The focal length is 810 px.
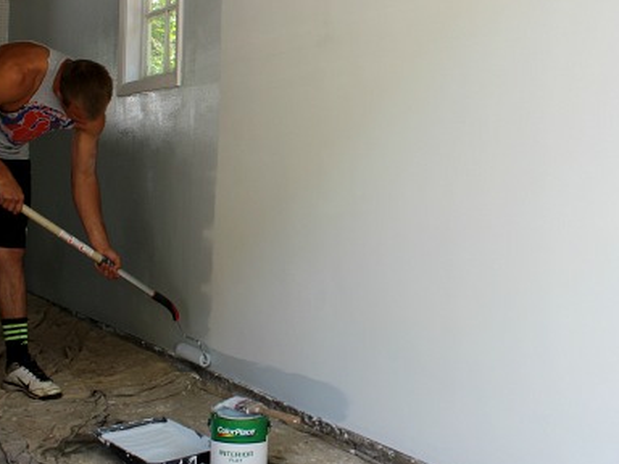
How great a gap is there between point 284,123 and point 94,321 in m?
2.07

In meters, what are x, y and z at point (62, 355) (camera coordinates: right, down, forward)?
(-1.10, 0.55, 3.64)

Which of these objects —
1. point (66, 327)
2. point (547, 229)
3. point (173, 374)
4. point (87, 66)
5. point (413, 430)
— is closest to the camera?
point (547, 229)

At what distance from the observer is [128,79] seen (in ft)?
12.9

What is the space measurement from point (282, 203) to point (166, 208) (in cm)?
96

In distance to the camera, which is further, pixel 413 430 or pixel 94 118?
pixel 94 118

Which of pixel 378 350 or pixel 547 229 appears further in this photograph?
pixel 378 350

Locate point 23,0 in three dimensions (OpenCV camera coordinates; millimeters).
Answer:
(-2009, -1625, 5660)

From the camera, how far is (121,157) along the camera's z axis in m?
3.92

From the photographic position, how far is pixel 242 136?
9.54 ft

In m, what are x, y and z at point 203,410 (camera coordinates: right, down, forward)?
(-0.37, 0.62, 2.85)

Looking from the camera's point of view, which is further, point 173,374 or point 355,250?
point 173,374

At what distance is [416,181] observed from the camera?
2141mm

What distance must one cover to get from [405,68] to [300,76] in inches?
20.2

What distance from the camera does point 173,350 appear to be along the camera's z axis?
3.43 metres

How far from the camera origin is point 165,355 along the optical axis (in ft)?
11.4

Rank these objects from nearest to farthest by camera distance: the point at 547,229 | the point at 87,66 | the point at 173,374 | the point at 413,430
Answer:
the point at 547,229 < the point at 413,430 < the point at 87,66 < the point at 173,374

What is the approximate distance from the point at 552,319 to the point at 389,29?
0.91m

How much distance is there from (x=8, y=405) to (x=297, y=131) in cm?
140

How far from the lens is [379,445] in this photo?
2306 mm

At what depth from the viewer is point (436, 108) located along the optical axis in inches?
81.7

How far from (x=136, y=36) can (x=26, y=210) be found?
4.45 ft

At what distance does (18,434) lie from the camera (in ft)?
8.44
